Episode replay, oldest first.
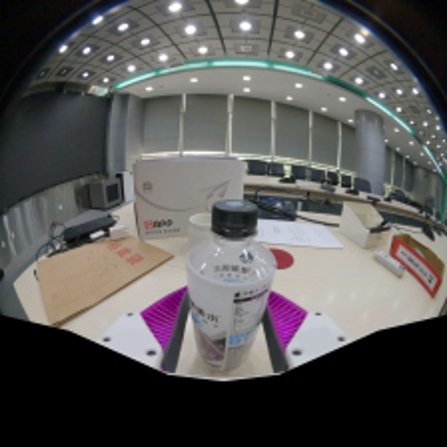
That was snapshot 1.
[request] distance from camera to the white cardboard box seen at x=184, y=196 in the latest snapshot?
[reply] 0.458 m
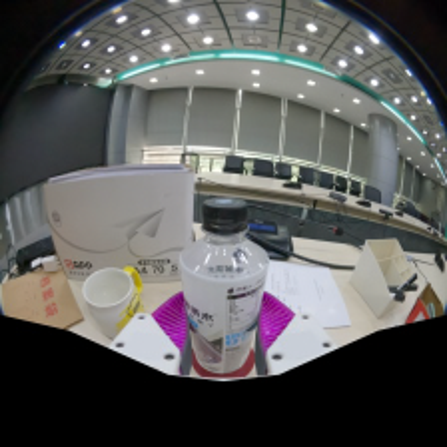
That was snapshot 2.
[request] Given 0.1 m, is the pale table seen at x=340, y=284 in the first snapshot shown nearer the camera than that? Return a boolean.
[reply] false
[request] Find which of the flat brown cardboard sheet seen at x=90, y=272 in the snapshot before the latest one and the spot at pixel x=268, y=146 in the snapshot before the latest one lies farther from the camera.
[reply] the spot at pixel x=268, y=146 in the snapshot before the latest one
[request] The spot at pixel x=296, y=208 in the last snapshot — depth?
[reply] 1.805 m
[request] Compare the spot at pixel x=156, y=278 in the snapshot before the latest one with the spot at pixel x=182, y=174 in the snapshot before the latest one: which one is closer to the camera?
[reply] the spot at pixel x=156, y=278 in the snapshot before the latest one
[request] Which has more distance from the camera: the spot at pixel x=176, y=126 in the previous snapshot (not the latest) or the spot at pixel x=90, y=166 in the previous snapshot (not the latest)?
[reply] the spot at pixel x=176, y=126 in the previous snapshot (not the latest)
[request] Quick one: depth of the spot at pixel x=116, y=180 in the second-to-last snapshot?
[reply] 3.270 m
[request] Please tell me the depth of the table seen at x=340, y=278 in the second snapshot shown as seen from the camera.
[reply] 0.369 m
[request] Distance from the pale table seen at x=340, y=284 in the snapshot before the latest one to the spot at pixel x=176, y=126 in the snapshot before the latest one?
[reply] 5.388 m
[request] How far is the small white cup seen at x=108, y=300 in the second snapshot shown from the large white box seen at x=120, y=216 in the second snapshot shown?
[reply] 0.139 m
